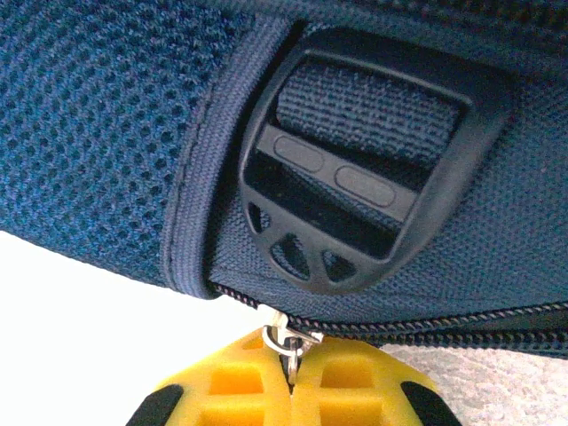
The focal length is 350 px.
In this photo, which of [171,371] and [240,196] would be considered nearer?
[240,196]

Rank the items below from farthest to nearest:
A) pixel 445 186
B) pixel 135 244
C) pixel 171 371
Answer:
pixel 171 371, pixel 135 244, pixel 445 186

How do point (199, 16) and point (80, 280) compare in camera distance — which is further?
point (80, 280)

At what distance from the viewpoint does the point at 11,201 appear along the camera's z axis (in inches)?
2.73

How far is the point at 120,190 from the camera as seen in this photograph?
62 millimetres

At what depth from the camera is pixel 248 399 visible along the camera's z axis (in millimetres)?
59

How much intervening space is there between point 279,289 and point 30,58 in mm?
62

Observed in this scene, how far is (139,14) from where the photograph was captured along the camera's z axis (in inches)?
2.27

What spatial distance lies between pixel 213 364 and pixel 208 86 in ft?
0.18

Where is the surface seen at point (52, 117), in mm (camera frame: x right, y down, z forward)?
(-42, -18, 63)

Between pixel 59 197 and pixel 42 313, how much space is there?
0.10m

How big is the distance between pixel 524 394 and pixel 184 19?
127mm

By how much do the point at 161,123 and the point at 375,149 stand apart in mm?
36

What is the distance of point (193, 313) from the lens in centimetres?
12.3

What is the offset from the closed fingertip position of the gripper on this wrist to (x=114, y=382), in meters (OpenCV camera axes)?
(-0.064, 0.027, 0.034)

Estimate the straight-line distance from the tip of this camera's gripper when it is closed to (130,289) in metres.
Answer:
0.07

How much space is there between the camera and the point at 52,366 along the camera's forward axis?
0.13 metres

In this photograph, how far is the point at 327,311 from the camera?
62mm

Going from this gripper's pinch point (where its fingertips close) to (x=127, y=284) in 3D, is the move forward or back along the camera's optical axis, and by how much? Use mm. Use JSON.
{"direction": "forward", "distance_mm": 36}

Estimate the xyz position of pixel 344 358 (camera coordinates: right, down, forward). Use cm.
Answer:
(1.2, 3.1, 7.2)

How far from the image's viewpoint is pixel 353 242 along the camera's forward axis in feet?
0.16

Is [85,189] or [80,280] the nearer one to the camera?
[85,189]

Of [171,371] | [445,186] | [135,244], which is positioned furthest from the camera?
[171,371]

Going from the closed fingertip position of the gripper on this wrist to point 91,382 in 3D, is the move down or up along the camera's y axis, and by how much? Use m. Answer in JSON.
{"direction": "down", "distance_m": 0.028}

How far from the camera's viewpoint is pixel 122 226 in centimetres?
6.3

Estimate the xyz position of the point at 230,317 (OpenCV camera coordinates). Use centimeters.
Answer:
(-1.9, 3.6, 12.0)
